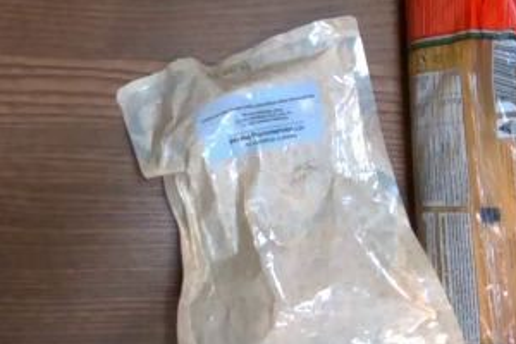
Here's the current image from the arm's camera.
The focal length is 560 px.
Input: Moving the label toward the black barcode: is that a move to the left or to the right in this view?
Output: right
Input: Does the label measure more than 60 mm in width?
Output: No
